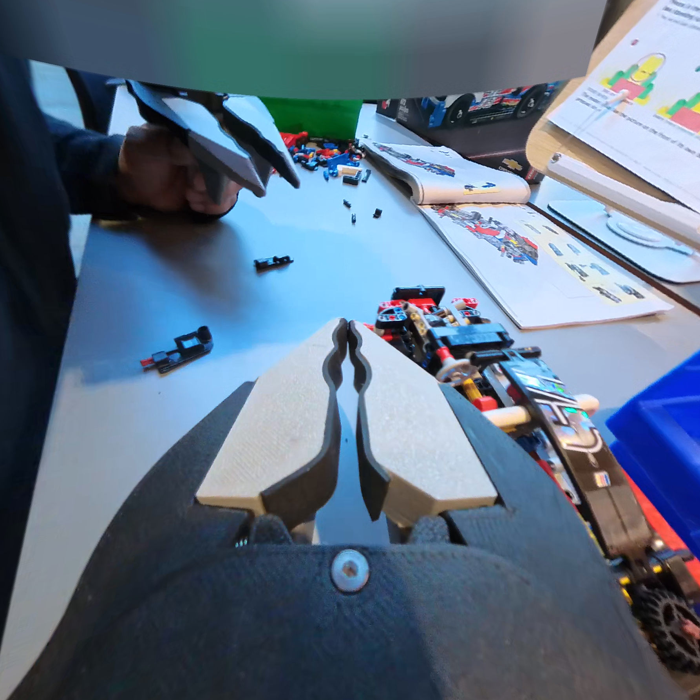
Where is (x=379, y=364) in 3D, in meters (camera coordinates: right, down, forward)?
(0.010, 0.005, 0.104)

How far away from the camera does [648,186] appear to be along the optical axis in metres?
0.366

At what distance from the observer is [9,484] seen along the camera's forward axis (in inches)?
6.28

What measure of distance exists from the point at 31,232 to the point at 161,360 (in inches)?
4.13

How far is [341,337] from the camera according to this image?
4.89 inches

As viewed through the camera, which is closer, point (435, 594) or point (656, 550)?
point (435, 594)

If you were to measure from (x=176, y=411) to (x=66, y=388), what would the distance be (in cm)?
6.9

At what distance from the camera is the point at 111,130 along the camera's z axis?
19.29 inches

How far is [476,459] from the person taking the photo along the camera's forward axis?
0.073m

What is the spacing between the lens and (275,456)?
0.238 ft

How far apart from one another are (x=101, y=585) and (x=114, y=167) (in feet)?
1.238

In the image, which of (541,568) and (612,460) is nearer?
(541,568)

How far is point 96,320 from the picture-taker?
0.230 meters

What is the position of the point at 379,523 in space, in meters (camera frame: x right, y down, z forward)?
(0.016, 0.090, 0.163)

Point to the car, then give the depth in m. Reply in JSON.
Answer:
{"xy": [460, 344], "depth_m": 0.188}

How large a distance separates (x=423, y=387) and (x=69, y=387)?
0.217 metres

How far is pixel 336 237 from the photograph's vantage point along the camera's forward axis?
361 mm

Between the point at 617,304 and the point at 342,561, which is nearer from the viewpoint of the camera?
the point at 342,561
